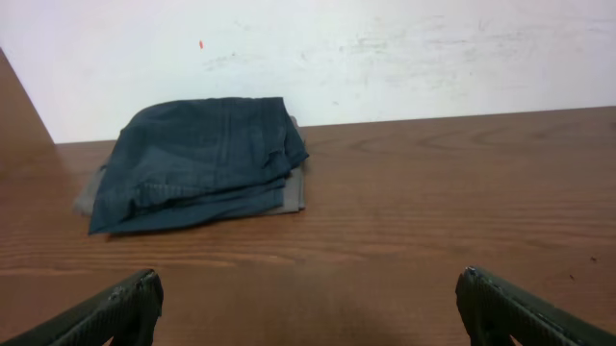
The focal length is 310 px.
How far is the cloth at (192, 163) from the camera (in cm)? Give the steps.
Actual span ≈ 25.9 cm
Edge pixels: (106, 169), (306, 157)
Apparent span = √((306 - 106)² + (169 - 157)²) = 200 px
Distance from the camera = focal length · actual span / apparent span = 310 · 25.9 / 200 = 40.1 cm
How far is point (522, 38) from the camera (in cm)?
51.8
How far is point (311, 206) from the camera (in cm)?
40.1
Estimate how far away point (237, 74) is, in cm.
55.0
